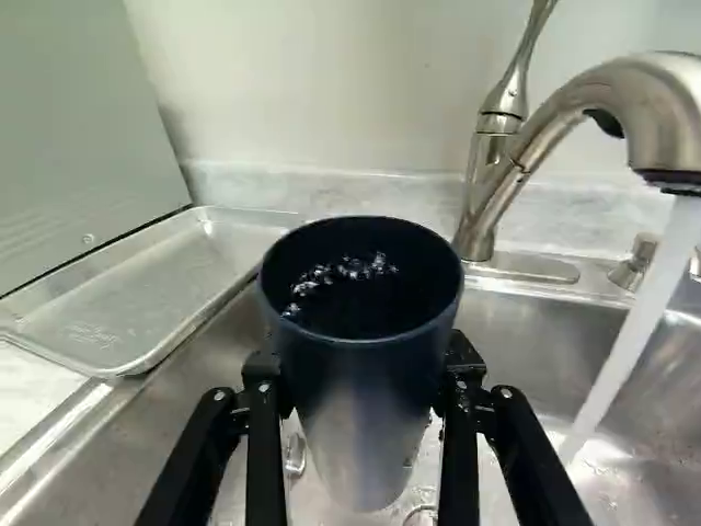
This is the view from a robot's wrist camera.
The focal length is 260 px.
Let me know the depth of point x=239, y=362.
Point x=239, y=362 sits about 31.4 cm away.

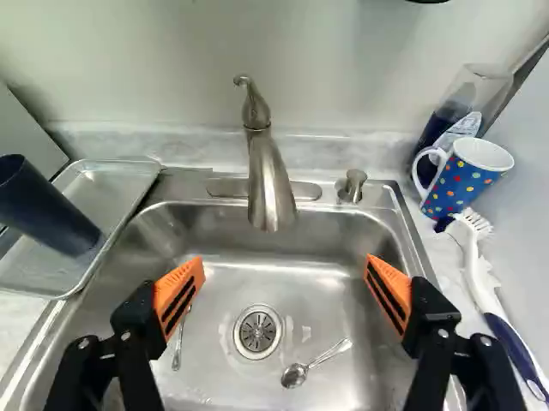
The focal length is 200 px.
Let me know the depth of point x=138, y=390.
Point x=138, y=390 sits about 8.1 cm away.

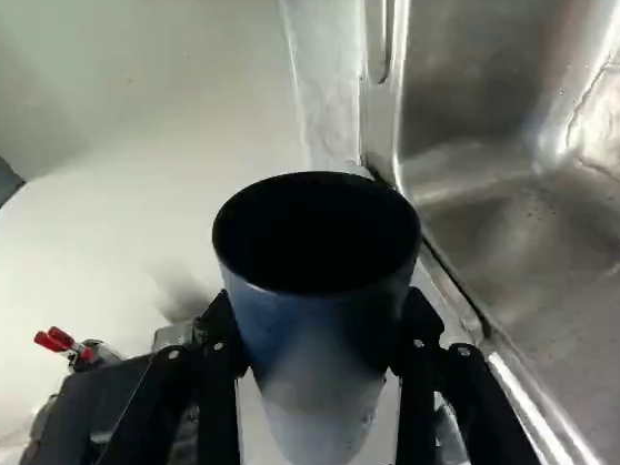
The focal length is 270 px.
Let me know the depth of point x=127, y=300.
Point x=127, y=300 sits about 61.3 cm away.

